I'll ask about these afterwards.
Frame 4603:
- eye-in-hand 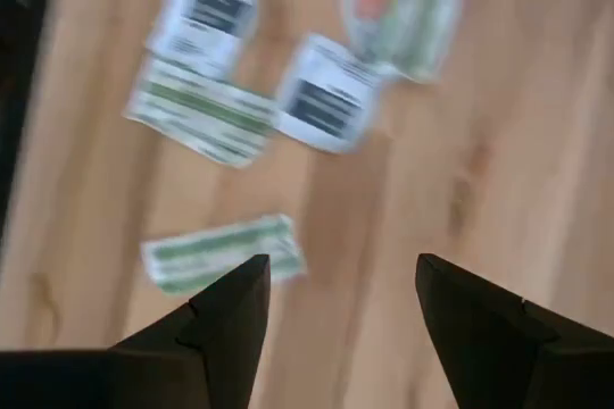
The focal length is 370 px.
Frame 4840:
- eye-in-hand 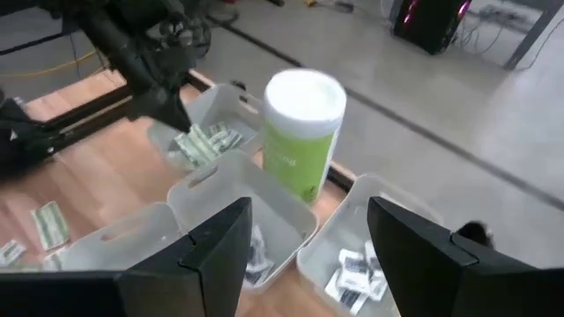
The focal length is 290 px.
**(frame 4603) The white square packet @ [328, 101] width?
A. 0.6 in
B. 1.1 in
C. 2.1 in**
C

